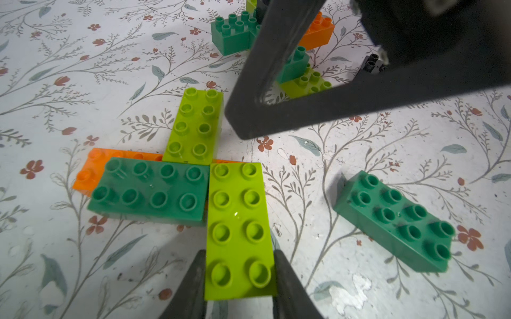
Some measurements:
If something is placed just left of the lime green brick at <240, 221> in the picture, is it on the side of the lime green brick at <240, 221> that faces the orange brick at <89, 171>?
Yes.
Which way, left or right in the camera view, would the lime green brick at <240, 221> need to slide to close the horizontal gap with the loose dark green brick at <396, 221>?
Right.
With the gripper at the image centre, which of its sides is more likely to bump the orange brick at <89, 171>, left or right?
Left.
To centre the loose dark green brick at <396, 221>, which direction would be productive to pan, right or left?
Right.
